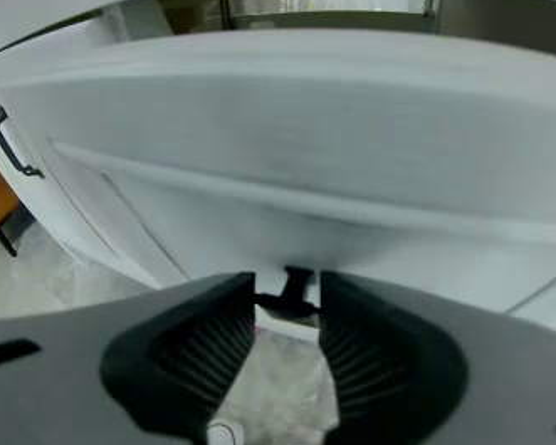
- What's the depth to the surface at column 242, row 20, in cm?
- Roughly 39.3 centimeters.
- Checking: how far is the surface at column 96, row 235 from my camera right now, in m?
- Roughly 0.380 meters.
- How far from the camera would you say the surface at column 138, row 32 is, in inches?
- Roughly 4.4 inches.
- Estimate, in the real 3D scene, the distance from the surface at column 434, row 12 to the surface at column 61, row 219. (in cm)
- Roughly 76.9 centimeters.
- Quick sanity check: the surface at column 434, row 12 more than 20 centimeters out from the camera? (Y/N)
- Y.
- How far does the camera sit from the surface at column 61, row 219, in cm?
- Roughly 41.3 centimeters.
